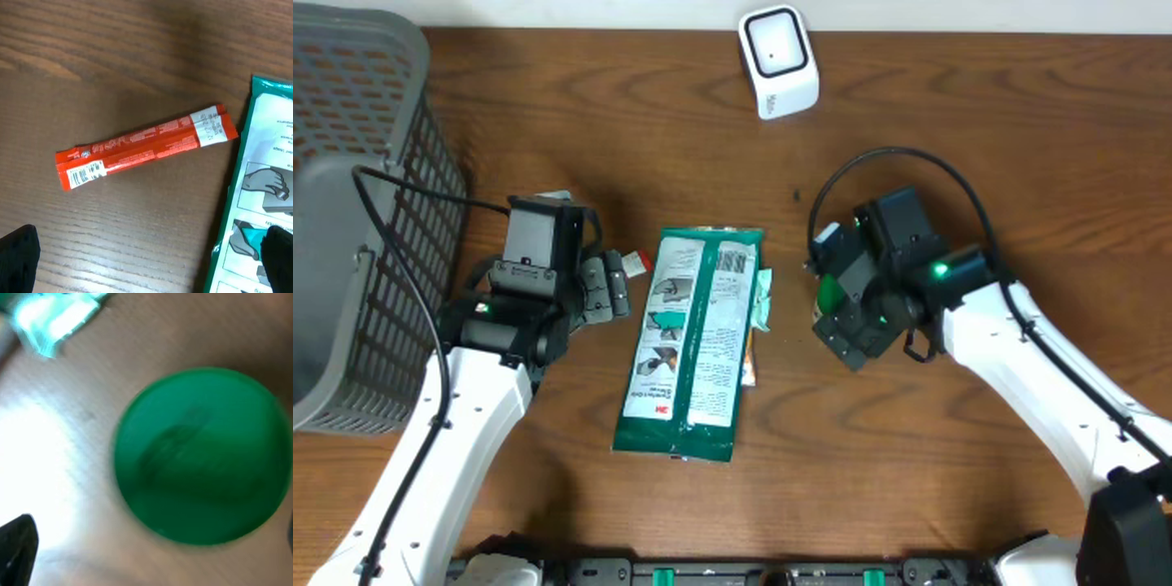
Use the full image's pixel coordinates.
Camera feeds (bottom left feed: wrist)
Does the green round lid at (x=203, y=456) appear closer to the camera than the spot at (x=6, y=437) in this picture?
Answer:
Yes.
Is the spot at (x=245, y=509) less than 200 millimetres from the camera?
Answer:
Yes.
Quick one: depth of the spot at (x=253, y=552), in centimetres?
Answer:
18.7 centimetres.
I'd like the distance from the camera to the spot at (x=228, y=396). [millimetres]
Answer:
100 millimetres.
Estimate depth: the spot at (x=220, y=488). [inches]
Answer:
4.1 inches.
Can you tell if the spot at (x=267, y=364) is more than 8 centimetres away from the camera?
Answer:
Yes.
